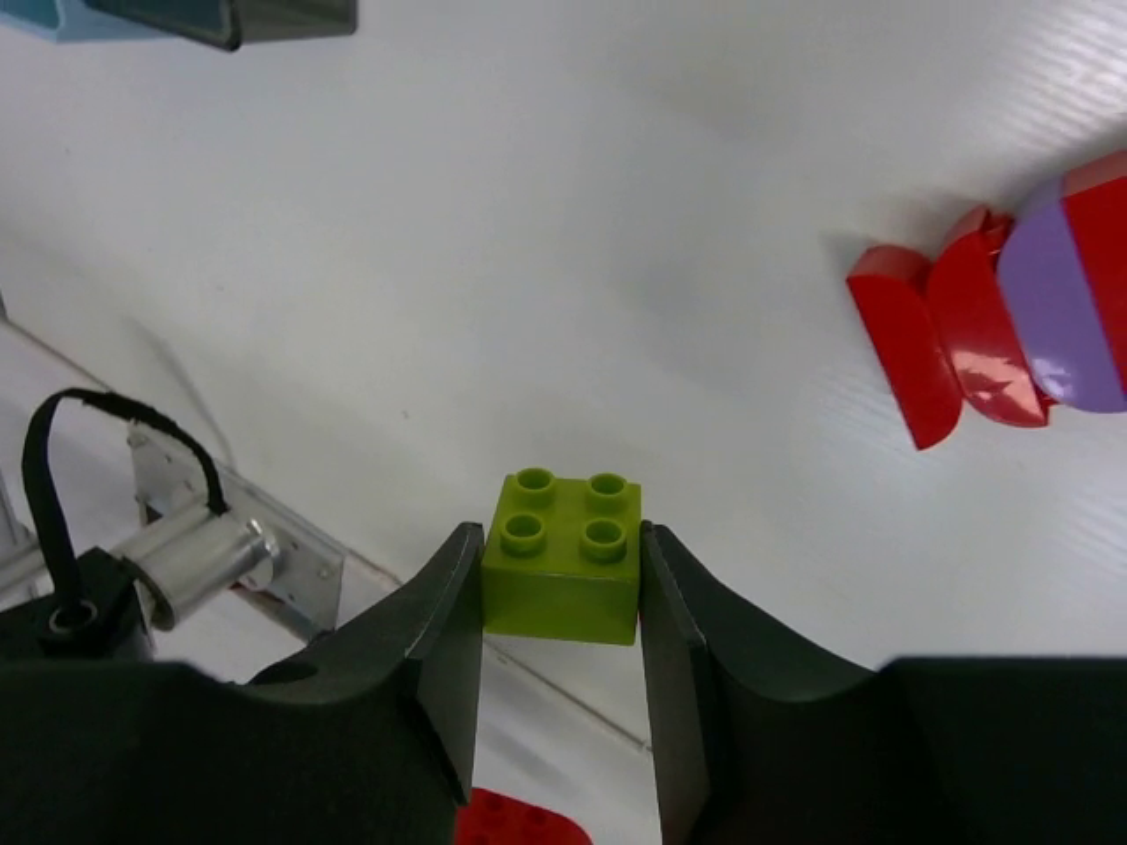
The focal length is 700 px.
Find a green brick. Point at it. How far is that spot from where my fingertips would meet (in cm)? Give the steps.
Where the fingertips would meet: at (563, 532), depth: about 14.9 cm
Green brick: at (560, 550), depth: about 13.9 cm
Ahead = object depth - fingertip depth = 13.9 - 14.9 = -1.0 cm
Right of the fingertips: about 0.0 cm
Down from the fingertips: about 0.2 cm
Straight-line distance = sqrt(ahead^2 + right^2 + down^2) = sqrt((-1.0)^2 + 0.0^2 + 0.2^2) = 1.0 cm
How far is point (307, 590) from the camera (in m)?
0.492
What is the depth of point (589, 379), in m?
0.311
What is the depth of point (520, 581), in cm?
13.5
